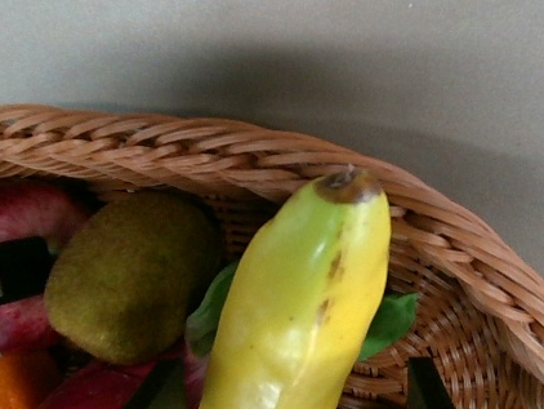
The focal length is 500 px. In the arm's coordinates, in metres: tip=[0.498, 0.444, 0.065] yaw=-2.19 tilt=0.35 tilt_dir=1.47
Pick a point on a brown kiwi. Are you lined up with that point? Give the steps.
Brown kiwi: pixel (132, 270)
Going straight down, the gripper lands at: (295, 376)
Error right in the image ≈ -0.064 m
Error up in the image ≈ 0.027 m
Image right, in the arm's axes = (cos(yaw), sin(yaw)) = (cos(-2.19), sin(-2.19)) = (-0.580, -0.814)
Image up, in the arm's axes = (-sin(yaw), cos(yaw)) = (0.814, -0.580)
Move = error right × image right + error up × image up = -0.064 × (-0.580, -0.814) + 0.027 × (0.814, -0.580) = (0.059, 0.036) m
Target = tip + move = (0.498, 0.444) + (0.059, 0.036) = (0.557, 0.480) m
Distance to move = √(0.059² + 0.036²) = 0.069 m
Lined up (within 0.02 m)? 0.069 ≥ 0.02, so no
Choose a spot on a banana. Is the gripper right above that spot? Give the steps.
Banana: pixel (286, 346)
Going straight down, the gripper lands at: (295, 376)
Error right in the image ≈ 0.011 m
Error up in the image ≈ 0.033 m
Image right, in the arm's axes = (cos(yaw), sin(yaw)) = (cos(-2.19), sin(-2.19)) = (-0.580, -0.814)
Image up, in the arm's axes = (-sin(yaw), cos(yaw)) = (0.814, -0.580)
Move = error right × image right + error up × image up = 0.011 × (-0.580, -0.814) + 0.033 × (0.814, -0.580) = (0.020, -0.028) m
Target = tip + move = (0.498, 0.444) + (0.020, -0.028) = (0.518, 0.416) m
Distance to move = √(0.020² + (-0.028)²) = 0.034 m
Lined up (within 0.02 m)? 0.034 ≥ 0.02, so no
